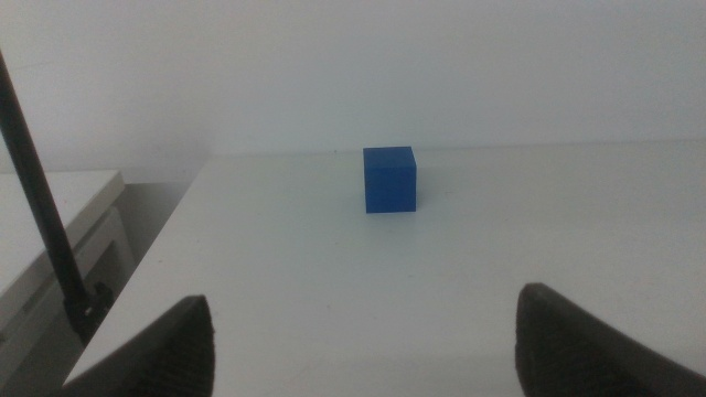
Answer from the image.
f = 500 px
(1) How far away is the thin black rod at [44, 210] from the hand's fingertips?
Solution: 45cm.
